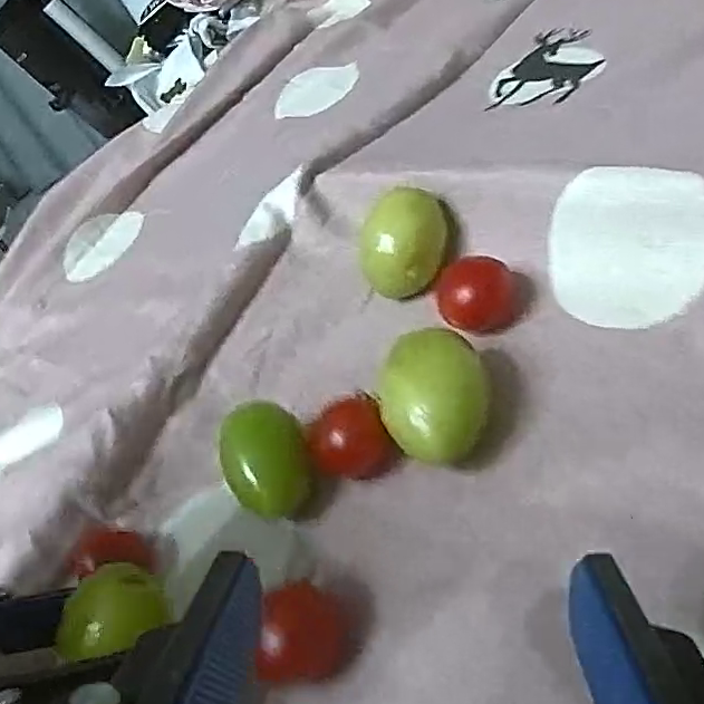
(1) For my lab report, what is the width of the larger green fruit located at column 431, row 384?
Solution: Around 3.6 cm
